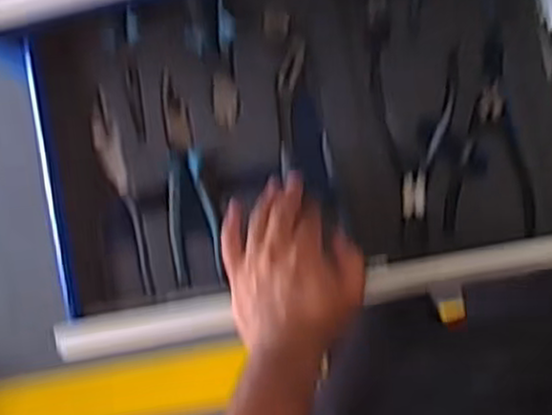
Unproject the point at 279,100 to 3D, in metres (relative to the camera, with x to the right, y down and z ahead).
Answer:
(0.003, -0.096, 0.693)

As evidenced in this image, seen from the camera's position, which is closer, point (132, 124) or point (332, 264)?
point (332, 264)

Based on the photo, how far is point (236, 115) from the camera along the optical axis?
0.70m

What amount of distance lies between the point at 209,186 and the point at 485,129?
0.25m

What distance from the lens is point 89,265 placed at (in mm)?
717

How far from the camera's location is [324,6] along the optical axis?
2.256 ft

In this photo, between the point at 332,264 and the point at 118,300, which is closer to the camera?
the point at 332,264

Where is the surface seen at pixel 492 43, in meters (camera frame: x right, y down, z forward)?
(0.189, -0.143, 0.664)

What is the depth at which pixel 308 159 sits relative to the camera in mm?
681

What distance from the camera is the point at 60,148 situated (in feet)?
2.40

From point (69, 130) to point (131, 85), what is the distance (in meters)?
0.07

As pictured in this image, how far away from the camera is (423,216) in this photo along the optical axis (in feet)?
2.18

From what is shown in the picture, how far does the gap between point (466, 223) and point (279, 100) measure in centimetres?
20.0

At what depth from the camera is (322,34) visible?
68.8 centimetres

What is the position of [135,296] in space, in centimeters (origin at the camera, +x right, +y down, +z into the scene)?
(-12.9, 8.2, 70.2)

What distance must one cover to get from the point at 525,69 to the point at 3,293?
4.295ft

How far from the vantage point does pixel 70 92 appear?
732 mm

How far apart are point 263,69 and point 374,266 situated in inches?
8.07

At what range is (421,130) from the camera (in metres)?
0.67

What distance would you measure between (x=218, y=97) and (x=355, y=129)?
0.13 metres

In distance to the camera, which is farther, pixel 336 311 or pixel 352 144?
pixel 352 144
